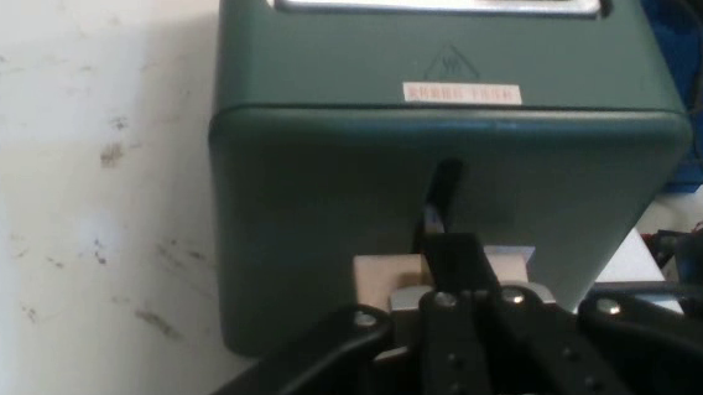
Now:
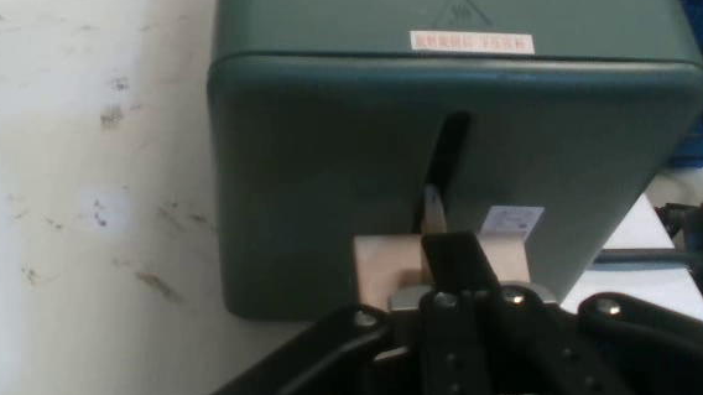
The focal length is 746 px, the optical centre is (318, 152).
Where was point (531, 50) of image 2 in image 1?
[519, 100]
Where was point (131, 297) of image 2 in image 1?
[131, 336]
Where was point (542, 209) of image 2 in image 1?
[535, 248]
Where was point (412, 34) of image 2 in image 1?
[405, 85]
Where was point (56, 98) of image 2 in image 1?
[57, 137]
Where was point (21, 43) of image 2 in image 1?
[23, 84]
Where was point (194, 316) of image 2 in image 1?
[194, 354]
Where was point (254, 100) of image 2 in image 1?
[254, 150]
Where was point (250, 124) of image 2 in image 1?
[250, 172]
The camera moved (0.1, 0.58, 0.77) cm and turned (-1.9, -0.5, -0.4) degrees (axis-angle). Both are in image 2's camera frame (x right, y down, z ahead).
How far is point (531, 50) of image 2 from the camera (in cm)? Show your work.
Match in image 1: (519, 100)
Lens distortion: small
Without the rotation = (519, 100) rotated by (1.9, 0.5, 0.4) degrees = (527, 76)
Shift in y = 76 - 50 = 26 px
Pixels from centre = 76 - 152 = -76 px
Depth = (focal length * move down - pixels from centre * move ahead) / shift = (746 * 0.58 - (-76) * 0.77) / 26 = (432.68 - (-58.52)) / 26 = 491.2 / 26 = 18.9 cm
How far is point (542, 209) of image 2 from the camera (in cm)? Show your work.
Match in image 1: (535, 248)
Lens distortion: small
Without the rotation = (535, 248) rotated by (1.9, 0.5, 0.4) degrees = (541, 225)
Shift in y = 225 - 209 = 16 px
Pixels from centre = 225 - 152 = 73 px
Depth = (focal length * move down - pixels from centre * move ahead) / shift = (746 * 0.58 - 73 * 0.77) / 16 = (432.68 - 56.21) / 16 = 376.47 / 16 = 23.5 cm
